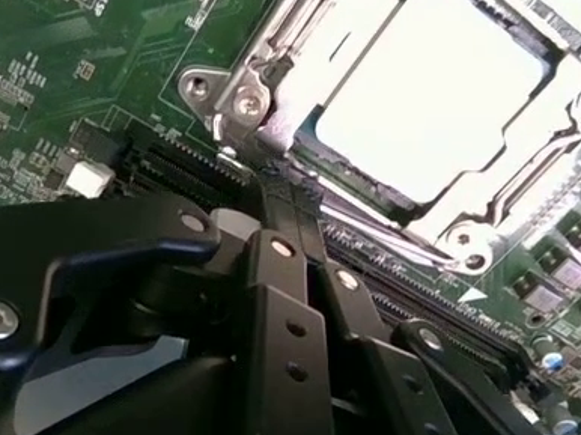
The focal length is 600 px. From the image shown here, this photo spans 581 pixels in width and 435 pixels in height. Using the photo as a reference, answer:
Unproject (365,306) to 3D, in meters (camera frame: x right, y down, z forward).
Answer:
(0.014, 0.018, 0.119)

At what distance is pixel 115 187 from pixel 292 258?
0.055 meters

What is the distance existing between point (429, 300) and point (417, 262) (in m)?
0.013

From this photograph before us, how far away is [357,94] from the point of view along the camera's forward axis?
0.145m

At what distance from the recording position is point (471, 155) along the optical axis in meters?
0.155

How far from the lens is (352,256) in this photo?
174 mm

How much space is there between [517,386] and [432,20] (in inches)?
4.51

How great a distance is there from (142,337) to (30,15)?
8.4 centimetres

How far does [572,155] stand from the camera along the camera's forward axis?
160 millimetres

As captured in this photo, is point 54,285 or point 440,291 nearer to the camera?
point 54,285

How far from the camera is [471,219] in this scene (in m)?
0.167

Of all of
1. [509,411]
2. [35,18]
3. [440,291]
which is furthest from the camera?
[440,291]

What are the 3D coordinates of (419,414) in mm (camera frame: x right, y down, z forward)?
(18, 28, 86)

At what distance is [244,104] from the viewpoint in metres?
0.146

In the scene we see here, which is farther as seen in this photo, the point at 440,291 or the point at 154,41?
the point at 440,291

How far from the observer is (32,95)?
5.74 inches

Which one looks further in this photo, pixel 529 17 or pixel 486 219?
pixel 486 219

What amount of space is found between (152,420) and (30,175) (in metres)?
0.107

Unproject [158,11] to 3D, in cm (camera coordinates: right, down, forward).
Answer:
(-3.1, -4.8, 13.9)

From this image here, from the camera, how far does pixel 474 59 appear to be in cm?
14.3

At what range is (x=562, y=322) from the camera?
193mm

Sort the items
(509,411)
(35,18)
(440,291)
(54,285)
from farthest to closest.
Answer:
(440,291) > (35,18) > (509,411) > (54,285)
